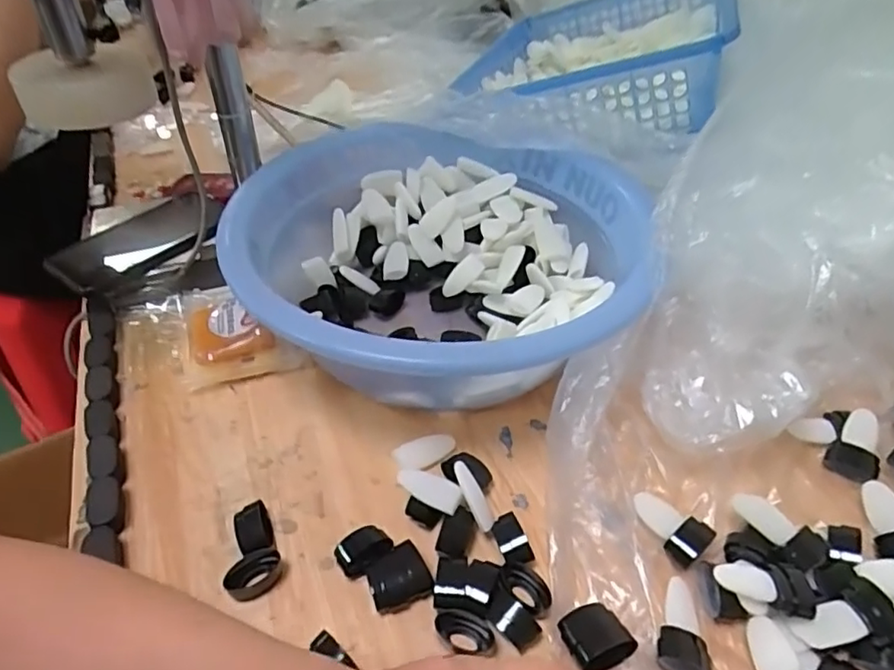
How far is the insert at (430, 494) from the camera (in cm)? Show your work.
Edge pixels: (398, 471), (461, 503)
True size ≈ 4.5 cm
Apparent size = √((461 − 398)² + (503 − 471)²) = 71 px
Focal length ≈ 600 px
Depth = focal length × true size / apparent size = 600 × 4.5 / 71 = 38.0 cm
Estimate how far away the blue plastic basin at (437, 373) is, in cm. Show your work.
Edge pixels: (217, 228), (649, 301)
True size ≈ 37.0 cm
Apparent size = √((649 − 217)² + (301 − 228)²) = 438 px
Depth = focal length × true size / apparent size = 600 × 37.0 / 438 = 50.7 cm
